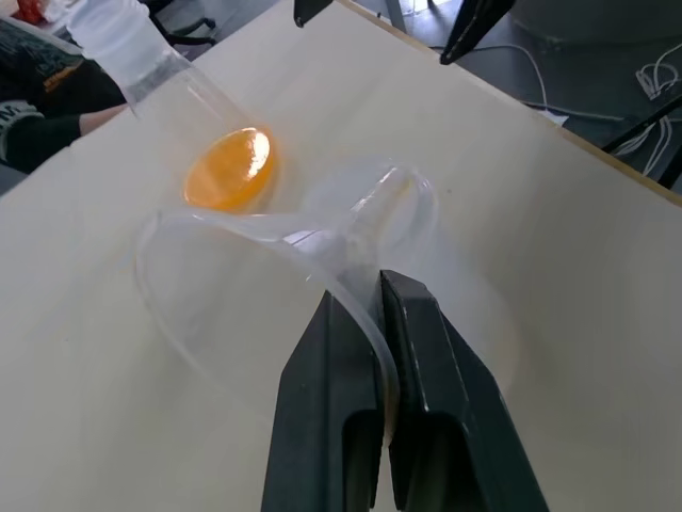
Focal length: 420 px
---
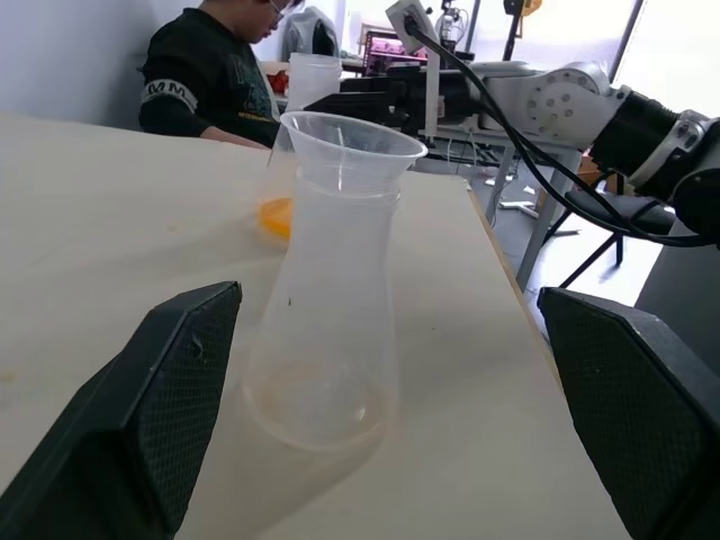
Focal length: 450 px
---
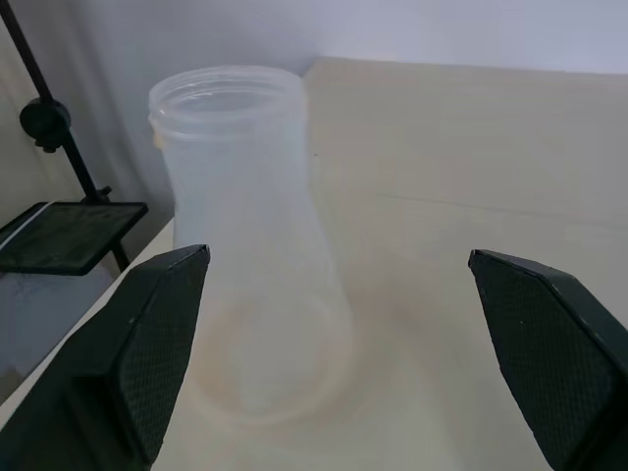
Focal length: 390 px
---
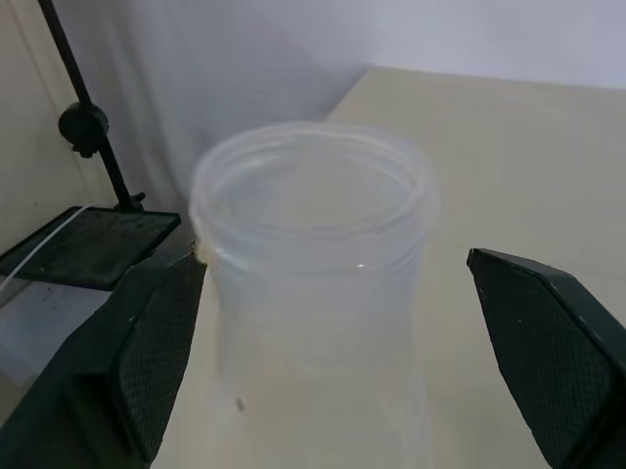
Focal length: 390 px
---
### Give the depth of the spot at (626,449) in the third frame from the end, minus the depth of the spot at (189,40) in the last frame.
-71.3 centimetres

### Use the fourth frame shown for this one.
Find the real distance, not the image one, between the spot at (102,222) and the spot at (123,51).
37.9 centimetres

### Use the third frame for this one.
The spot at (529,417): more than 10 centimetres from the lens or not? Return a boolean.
false

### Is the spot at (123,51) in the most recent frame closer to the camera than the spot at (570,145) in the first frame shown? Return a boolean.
false

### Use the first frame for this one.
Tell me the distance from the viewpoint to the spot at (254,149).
39.2 centimetres

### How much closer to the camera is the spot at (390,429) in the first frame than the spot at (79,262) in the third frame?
57.5 centimetres

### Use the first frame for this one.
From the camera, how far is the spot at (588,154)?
28.9 centimetres

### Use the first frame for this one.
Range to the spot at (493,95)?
35.4 centimetres

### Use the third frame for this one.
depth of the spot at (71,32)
79.4 centimetres

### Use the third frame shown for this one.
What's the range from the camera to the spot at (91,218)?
75.2 centimetres

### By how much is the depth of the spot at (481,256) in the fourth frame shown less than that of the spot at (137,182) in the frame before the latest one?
82.4 centimetres

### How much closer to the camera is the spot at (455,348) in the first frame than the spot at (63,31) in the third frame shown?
73.0 centimetres

